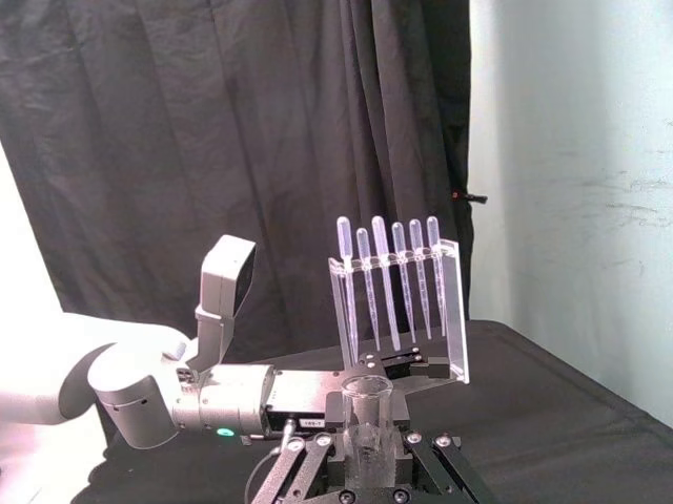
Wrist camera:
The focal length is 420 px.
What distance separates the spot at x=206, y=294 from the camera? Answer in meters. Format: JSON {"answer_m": 0.265}
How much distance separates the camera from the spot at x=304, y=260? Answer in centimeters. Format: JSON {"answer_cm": 118.0}
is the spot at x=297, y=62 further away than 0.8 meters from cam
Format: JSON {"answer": true}
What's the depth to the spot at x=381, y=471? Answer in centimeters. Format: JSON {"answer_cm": 14.2}
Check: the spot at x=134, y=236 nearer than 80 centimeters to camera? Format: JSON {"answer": false}
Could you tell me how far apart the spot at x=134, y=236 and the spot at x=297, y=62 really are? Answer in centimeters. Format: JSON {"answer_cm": 64.5}
